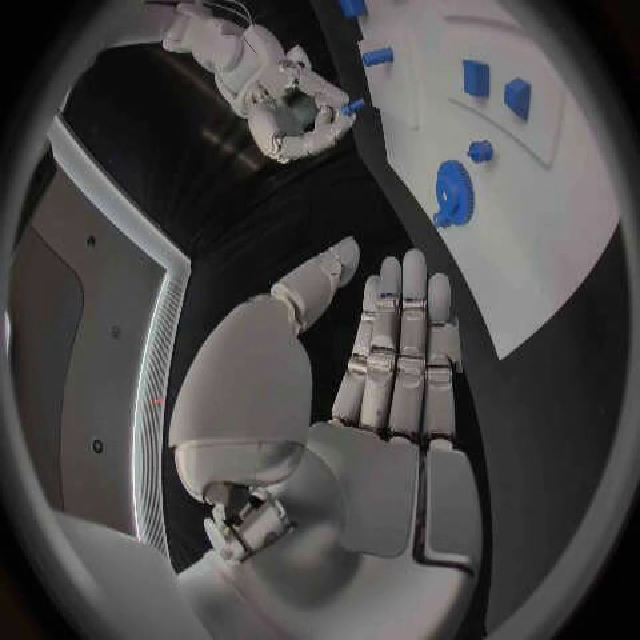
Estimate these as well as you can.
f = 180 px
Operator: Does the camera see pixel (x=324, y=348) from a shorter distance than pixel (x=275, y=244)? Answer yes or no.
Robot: yes
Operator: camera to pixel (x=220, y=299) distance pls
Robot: Its depth is about 1.066 m.
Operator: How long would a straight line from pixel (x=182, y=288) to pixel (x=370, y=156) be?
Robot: roughly 1.690 m
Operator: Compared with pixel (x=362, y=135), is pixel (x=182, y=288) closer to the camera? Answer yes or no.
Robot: no
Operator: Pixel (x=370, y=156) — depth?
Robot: Somewhere near 0.453 m.
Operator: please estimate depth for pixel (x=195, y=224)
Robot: It's roughly 1.285 m from the lens.
